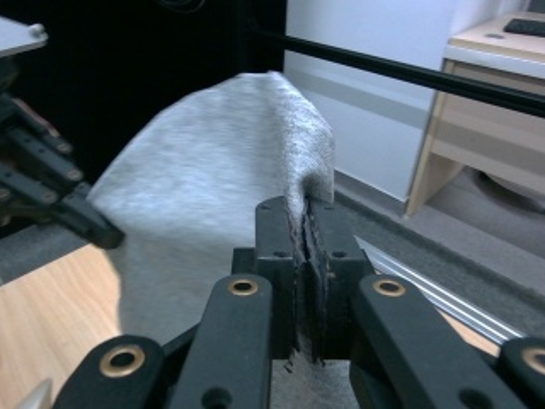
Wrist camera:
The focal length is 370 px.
Depth estimate for the spot at pixel <533, 362>, please. Answer in feet.
Approx. 0.2 feet.
Find the distance between the spot at pixel <486, 331> and the camera. Answer in feet.
Approx. 3.8 feet.
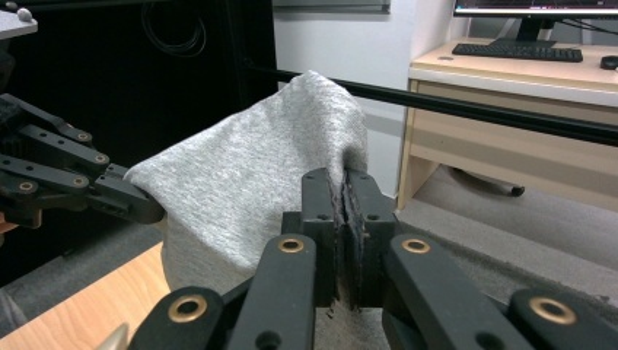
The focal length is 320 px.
Depth estimate for the spot at pixel <512, 254>, please. Answer in feet.
Approx. 4.3 feet.
Find the distance between the spot at pixel <391, 306> and the camera. Answer in feet.
Approx. 0.2 feet.
